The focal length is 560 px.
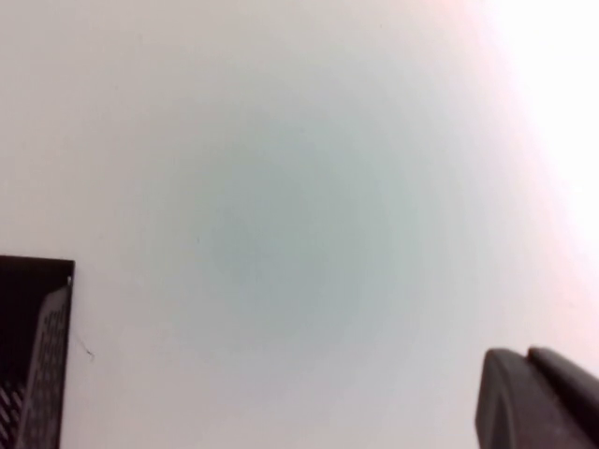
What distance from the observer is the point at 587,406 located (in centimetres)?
8.9

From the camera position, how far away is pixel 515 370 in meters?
0.10

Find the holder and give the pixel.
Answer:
(37, 355)

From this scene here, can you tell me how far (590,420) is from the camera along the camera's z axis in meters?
0.09

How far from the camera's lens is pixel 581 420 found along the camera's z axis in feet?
0.28

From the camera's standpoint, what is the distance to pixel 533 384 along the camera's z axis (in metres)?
0.09

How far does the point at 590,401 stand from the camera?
8.9cm

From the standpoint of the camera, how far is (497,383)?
0.10 metres

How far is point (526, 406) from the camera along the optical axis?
8.8 centimetres
